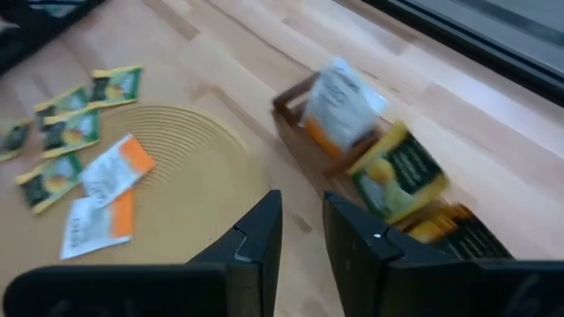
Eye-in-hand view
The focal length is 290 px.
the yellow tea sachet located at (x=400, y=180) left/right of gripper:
right
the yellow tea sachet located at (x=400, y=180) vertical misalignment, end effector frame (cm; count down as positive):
4.8
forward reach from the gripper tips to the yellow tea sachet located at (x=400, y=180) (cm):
12.4
